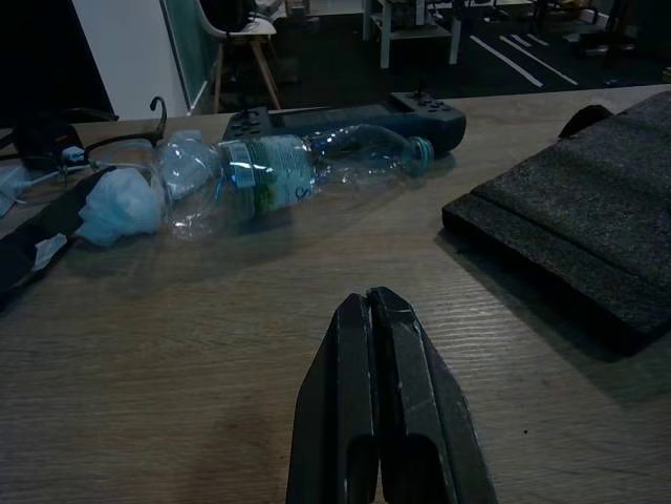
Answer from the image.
Estimate depth: the white crumpled wad at (115, 206). Measure in m.
Answer:
Roughly 0.276 metres
So is the crushed plastic bottle at (284, 173) further from the camera than 0.1 metres, would you say?
Answer:
Yep
From the camera's point of view, which is nearer: the spot at (261, 144) or the spot at (393, 408)?
Answer:
The spot at (393, 408)
Answer this for the image: the spot at (356, 153) closer to the camera than the spot at (275, 142)?
Answer:
Nope
How far from the camera would you say the spot at (160, 350) is? Measure in m.
Answer:
Roughly 0.221 metres
is the spot at (171, 165) nearer to camera compared to the spot at (11, 321)
Answer:
Nope
